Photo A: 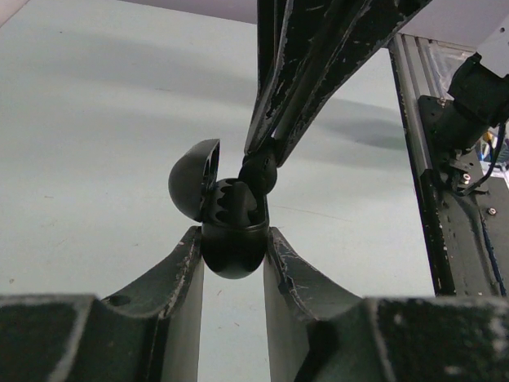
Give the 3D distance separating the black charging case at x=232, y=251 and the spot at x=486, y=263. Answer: About 0.438m.
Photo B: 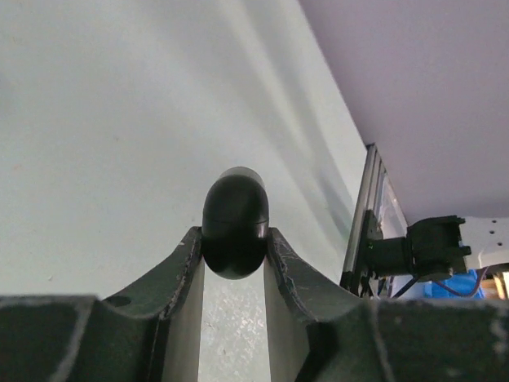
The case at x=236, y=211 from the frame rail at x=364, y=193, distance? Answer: They're about 0.599m apart.
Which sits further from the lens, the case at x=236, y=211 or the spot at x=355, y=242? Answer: The spot at x=355, y=242 is further.
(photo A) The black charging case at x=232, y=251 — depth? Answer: It's roughly 0.119m from the lens.
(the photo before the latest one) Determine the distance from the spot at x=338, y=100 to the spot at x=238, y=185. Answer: Roughly 0.511m in a straight line.
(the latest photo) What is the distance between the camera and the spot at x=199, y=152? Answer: 0.321m from the camera.
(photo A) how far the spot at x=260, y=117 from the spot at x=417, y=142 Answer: That's roughly 0.489m.
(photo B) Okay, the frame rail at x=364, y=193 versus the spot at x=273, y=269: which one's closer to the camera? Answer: the spot at x=273, y=269
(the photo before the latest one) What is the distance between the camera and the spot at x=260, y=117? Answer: About 0.135m from the camera.
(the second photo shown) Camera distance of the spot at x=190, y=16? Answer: The spot at x=190, y=16 sits about 0.355m away.
